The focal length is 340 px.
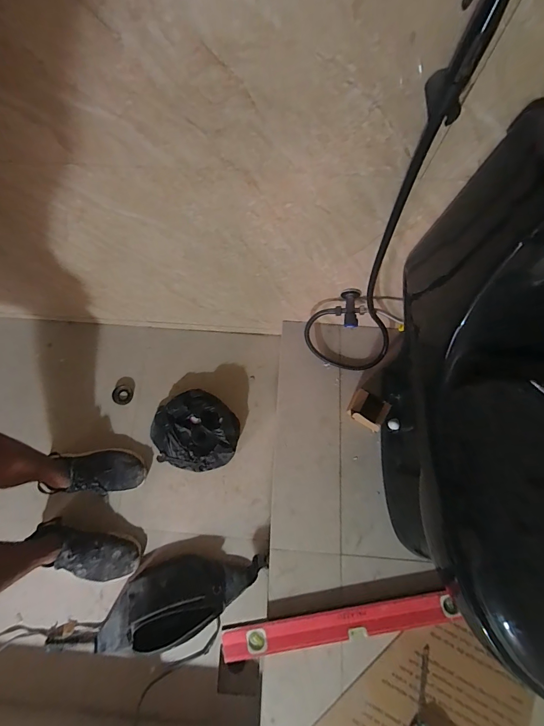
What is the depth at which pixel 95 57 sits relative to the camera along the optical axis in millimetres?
364

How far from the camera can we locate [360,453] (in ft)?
2.985

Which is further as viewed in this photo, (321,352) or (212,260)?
(321,352)

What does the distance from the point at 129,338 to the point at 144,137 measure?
2.352ft

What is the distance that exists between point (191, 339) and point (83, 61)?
77.3 centimetres

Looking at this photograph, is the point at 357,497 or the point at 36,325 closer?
the point at 357,497

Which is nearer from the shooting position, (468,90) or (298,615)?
(468,90)

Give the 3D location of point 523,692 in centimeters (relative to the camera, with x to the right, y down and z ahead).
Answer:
(53.9, 71.1, 80.4)

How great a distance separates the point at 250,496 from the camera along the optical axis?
98.1cm

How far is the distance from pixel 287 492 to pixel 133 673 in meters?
0.558

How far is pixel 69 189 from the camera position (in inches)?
21.64

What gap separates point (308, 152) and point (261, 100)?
0.318ft

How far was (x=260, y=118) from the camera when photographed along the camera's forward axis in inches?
16.75

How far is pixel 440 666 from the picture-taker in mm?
792

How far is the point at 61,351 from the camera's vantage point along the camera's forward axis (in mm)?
1055

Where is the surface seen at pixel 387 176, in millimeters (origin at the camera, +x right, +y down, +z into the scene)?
(171, -281, 517)

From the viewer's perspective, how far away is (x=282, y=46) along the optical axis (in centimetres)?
35.5

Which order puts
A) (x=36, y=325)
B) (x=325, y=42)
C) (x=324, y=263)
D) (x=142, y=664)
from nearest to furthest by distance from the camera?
1. (x=325, y=42)
2. (x=324, y=263)
3. (x=142, y=664)
4. (x=36, y=325)

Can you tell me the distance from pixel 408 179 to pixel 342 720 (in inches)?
40.86

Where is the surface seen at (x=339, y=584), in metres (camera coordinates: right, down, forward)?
(0.151, 0.513, 0.826)

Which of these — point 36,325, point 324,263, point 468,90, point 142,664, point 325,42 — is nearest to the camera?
point 325,42

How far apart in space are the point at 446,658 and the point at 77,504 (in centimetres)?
95.8

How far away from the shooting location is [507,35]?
1.142ft
